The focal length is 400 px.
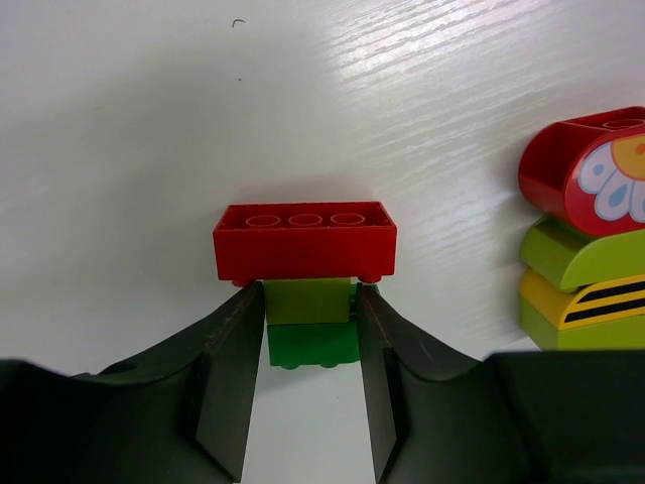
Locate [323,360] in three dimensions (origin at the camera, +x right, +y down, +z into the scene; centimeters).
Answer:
(-0.1, 4.7, 15.7)

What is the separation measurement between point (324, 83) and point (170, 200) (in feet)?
0.251

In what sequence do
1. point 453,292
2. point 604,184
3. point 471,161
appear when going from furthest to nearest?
1. point 453,292
2. point 471,161
3. point 604,184

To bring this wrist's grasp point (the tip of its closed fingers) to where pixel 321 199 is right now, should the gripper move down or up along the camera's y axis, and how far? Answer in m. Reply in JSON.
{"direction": "up", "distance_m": 0.036}

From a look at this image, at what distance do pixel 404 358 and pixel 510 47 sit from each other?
13.0 centimetres

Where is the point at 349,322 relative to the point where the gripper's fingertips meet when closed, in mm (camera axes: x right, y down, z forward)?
(15, 12, 2)

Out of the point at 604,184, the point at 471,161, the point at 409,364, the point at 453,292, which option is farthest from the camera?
the point at 453,292

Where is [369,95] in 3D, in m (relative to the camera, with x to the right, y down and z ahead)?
(0.016, -0.056, 0.150)

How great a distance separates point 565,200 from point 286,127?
10.5 centimetres

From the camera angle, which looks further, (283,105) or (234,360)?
(283,105)

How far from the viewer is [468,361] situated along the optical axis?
7.6 cm

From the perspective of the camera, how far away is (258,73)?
14.5 cm

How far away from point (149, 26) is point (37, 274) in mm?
113

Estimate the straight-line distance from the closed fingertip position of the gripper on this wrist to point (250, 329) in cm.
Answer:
2.9

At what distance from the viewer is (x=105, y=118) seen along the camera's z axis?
147 millimetres

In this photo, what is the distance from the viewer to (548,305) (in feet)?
0.538

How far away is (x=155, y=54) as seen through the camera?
0.140 meters

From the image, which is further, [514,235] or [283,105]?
[514,235]

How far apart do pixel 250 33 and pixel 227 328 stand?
0.342 ft

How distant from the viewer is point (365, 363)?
12.1 cm

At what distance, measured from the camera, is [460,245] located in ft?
0.575

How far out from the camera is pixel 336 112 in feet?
0.497

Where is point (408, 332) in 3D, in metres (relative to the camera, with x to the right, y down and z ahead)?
(0.020, 0.021, 0.094)

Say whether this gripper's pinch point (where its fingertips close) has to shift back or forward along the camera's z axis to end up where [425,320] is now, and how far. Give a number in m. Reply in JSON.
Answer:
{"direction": "forward", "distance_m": 0.040}

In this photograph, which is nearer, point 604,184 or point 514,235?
point 604,184

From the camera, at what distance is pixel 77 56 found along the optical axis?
0.139m

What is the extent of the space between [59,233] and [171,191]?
0.168ft
